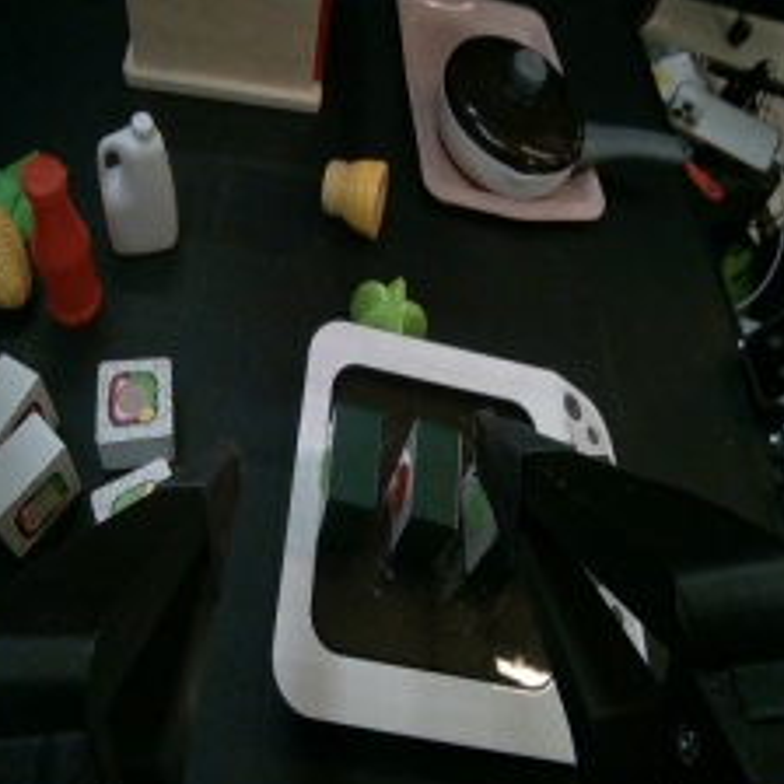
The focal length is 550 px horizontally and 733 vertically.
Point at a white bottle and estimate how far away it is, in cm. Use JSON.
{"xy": [138, 180], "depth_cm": 30.0}
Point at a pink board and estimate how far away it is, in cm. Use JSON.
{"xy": [428, 29], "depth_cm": 49.6}
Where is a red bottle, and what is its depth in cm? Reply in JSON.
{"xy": [47, 229], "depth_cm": 26.3}
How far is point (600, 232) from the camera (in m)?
0.416
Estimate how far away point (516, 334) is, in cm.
35.9
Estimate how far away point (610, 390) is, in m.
0.352
